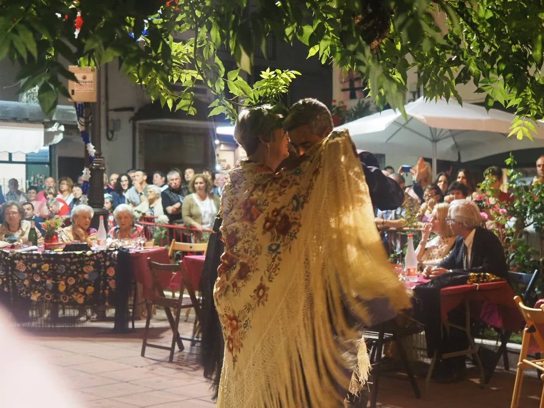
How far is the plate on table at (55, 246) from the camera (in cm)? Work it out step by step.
Edges: (44, 246), (64, 246)
True span ≈ 26.5 cm
Apparent span = 64 - 44 = 20 px
Focal length ≈ 760 px
Depth = focal length * true span / apparent span = 760 * 26.5 / 20 = 1007.0 cm
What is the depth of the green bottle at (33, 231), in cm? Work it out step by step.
Edges: (33, 220), (32, 245)
True span ≈ 32.8 cm
Apparent span = sqrt((33 - 32)^2 + (245 - 220)^2) = 25 px
Depth = focal length * true span / apparent span = 760 * 32.8 / 25 = 997.1 cm
